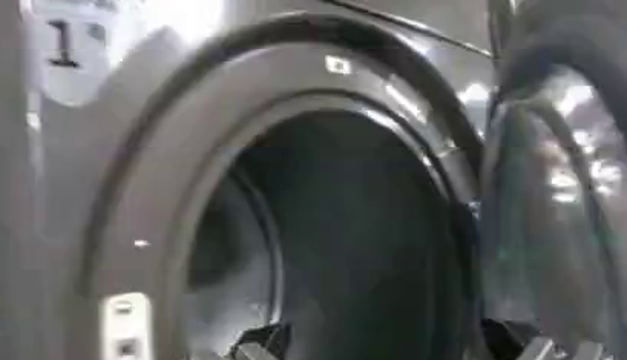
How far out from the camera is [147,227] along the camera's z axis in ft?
1.386

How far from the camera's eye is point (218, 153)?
467 millimetres

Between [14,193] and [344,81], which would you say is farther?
[344,81]

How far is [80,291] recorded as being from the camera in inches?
15.59

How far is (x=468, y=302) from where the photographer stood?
654 millimetres

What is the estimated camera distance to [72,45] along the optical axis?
1.361ft

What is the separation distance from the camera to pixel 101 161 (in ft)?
1.358

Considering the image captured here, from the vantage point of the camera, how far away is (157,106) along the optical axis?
1.455 feet

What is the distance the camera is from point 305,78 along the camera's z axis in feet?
1.764

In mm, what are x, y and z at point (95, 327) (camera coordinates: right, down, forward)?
(-165, 113, 398)

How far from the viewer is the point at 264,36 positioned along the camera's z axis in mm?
510

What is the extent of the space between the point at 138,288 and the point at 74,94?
15.7 cm

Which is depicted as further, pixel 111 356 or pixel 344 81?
pixel 344 81

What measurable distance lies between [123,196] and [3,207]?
0.078 m

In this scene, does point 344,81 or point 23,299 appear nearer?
point 23,299

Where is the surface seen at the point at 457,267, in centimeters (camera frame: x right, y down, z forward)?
(19.5, 11.8, 66.2)

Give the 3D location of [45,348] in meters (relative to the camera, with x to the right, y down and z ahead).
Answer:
(-0.196, 0.125, 0.387)

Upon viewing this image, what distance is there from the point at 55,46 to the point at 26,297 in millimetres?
188

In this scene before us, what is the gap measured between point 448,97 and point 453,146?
0.215ft

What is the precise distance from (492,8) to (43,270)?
2.759 ft

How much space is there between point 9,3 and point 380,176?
41.1 cm
